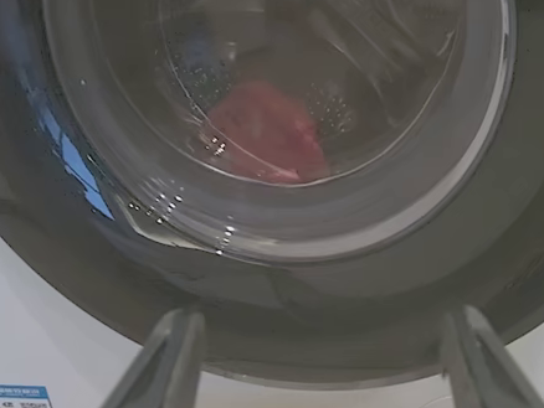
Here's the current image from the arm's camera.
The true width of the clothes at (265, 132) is 6.2 cm.
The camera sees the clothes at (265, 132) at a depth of 47.8 cm.
